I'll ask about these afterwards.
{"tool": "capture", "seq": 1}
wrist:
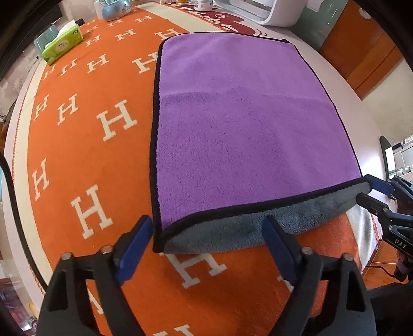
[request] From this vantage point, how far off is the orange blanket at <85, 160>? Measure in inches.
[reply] 5.7 inches
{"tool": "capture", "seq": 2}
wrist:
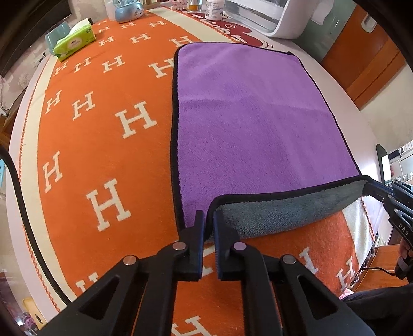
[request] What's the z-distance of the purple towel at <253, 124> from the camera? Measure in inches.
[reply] 7.2 inches
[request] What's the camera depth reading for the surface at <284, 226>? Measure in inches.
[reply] 5.8 inches
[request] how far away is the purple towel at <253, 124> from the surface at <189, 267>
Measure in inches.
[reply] 6.7 inches
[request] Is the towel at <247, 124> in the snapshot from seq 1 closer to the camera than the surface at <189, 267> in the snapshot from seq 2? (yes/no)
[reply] no
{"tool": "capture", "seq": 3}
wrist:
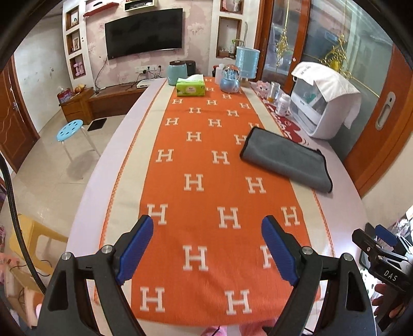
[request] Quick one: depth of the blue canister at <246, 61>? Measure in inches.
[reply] 27.6 inches
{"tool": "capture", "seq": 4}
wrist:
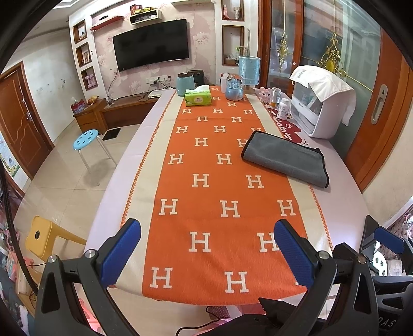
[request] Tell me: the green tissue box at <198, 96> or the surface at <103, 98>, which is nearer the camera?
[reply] the green tissue box at <198, 96>
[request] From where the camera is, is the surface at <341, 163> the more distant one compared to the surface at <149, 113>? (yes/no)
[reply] no
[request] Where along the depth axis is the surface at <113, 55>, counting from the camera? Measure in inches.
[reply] 62.9 inches
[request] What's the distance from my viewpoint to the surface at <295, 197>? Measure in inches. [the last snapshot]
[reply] 15.1 inches
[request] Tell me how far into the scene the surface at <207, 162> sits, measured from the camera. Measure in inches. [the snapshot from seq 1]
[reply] 5.8 inches
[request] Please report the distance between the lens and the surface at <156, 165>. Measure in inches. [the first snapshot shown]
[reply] 5.6 inches
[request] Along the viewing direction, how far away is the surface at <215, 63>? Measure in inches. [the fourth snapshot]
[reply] 73.5 inches
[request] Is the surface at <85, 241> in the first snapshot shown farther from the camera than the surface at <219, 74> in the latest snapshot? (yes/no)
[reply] no
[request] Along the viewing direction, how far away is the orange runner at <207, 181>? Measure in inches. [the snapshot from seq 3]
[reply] 14.8 inches
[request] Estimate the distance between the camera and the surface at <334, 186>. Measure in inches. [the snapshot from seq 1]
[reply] 5.5 inches
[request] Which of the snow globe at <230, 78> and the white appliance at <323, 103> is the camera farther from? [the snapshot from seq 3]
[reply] the snow globe
